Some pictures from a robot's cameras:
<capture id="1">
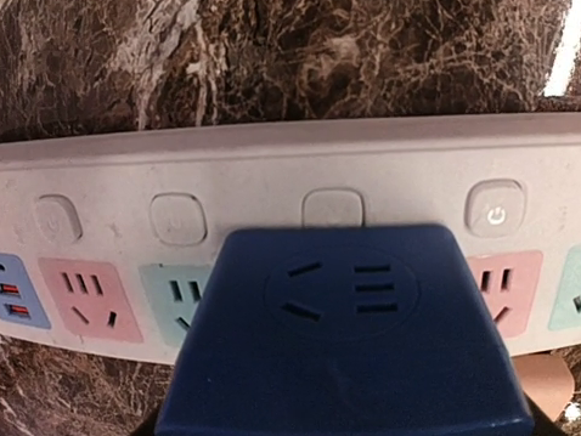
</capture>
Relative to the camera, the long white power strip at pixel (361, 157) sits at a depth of 9.6 cm.
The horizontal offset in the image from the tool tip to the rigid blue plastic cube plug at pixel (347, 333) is 0.1 cm left.
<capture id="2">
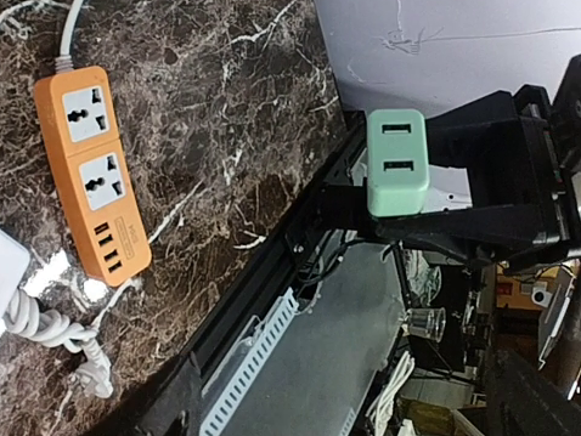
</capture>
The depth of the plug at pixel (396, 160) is 17.7 cm.
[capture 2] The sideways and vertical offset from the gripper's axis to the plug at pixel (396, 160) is 2.2 cm right and 1.4 cm up.
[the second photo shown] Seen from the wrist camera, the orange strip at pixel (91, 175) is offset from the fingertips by 17.5 cm left.
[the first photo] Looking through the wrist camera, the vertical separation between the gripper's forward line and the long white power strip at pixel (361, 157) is 4.8 cm up.
